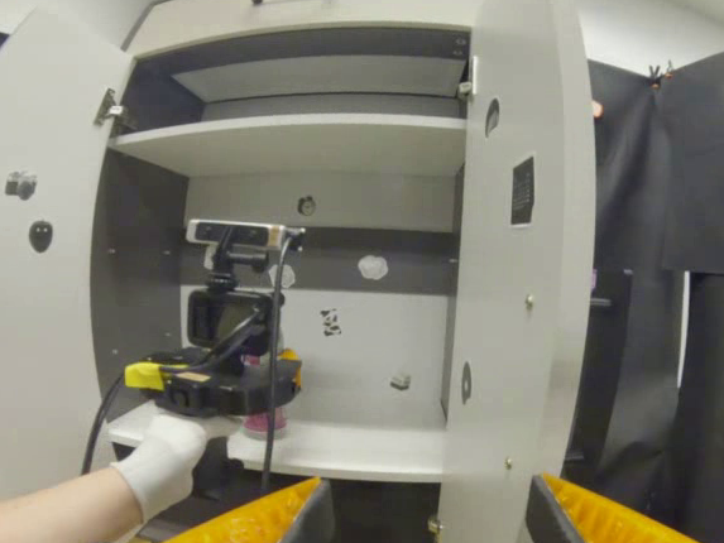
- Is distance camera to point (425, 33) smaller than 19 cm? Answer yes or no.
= No
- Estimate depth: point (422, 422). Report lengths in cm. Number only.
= 59.4
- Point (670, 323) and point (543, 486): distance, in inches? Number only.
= 42.1
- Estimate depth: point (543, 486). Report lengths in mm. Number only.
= 117
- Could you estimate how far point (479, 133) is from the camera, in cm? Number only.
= 35.4
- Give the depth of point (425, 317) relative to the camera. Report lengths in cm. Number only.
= 68.9
